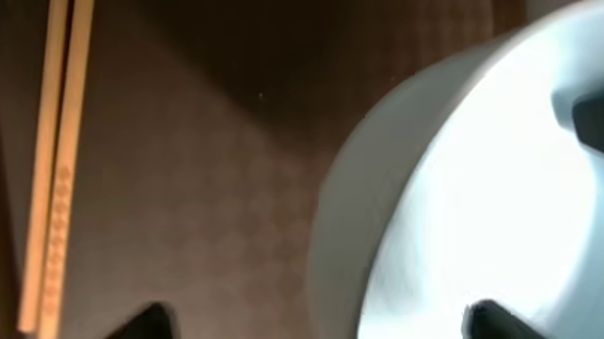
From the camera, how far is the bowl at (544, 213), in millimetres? 150 mm
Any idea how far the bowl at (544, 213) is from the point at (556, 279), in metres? 0.024 m
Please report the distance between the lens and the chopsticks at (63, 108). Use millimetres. 210 mm
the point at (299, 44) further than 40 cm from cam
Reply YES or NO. NO
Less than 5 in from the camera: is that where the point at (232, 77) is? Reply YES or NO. NO
